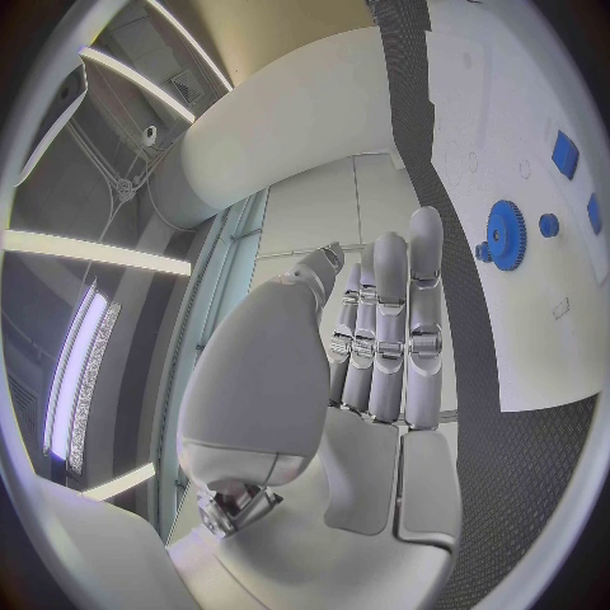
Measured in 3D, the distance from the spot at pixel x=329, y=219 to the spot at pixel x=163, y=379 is 1.88 m.
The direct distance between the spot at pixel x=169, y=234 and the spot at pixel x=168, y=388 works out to 1.34 m.
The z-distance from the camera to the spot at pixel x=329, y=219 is 1.32 m.
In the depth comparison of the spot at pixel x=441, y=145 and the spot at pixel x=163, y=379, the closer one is the spot at pixel x=441, y=145.
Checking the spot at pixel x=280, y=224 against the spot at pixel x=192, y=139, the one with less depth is the spot at pixel x=192, y=139.
